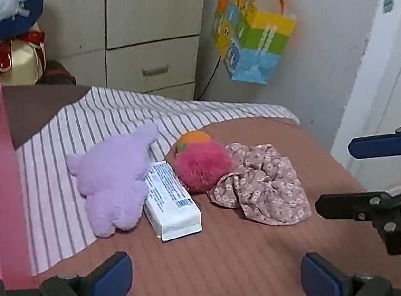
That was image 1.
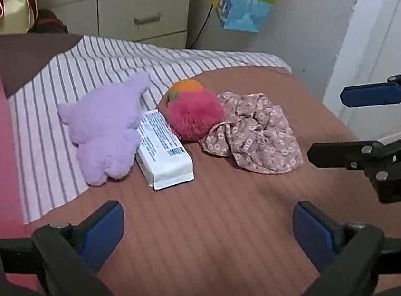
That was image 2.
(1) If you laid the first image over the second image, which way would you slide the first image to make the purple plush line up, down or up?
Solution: Up.
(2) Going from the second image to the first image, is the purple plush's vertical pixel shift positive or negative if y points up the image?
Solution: Negative.
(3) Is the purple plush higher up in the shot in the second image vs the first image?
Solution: Yes.
